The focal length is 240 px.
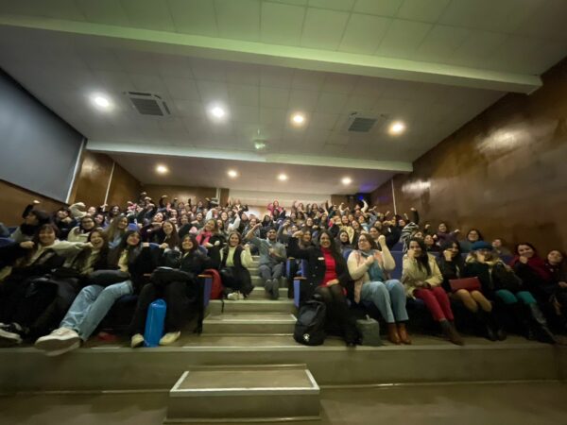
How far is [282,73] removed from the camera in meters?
3.73

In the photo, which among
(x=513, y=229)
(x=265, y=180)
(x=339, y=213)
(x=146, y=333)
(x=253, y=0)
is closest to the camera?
(x=146, y=333)

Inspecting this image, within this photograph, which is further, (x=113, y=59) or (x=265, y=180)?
(x=265, y=180)

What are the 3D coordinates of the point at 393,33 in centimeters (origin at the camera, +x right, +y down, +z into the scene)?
(138, -225, 302)

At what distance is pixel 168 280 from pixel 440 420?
2.33 meters

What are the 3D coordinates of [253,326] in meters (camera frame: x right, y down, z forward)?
(-0.30, 1.14, 2.41)

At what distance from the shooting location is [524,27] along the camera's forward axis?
291 centimetres

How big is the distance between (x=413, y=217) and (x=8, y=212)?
27.1ft

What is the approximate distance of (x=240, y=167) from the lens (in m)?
6.96

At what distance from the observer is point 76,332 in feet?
6.32

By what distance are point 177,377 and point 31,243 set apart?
1.93 m

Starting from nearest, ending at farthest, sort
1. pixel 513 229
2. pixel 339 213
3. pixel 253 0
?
pixel 253 0 → pixel 513 229 → pixel 339 213

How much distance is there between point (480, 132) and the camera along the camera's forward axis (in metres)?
4.53

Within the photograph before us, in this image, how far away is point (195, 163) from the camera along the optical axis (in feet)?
22.3

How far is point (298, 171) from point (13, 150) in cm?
585

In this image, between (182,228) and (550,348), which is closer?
(550,348)

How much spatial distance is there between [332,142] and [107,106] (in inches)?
184

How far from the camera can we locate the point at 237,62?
3582 millimetres

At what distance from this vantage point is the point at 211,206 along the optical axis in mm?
7293

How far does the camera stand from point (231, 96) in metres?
4.29

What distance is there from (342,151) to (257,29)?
3666 millimetres

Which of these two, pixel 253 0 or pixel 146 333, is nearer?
pixel 146 333

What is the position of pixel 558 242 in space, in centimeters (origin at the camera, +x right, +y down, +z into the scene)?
(361, 39, 315)
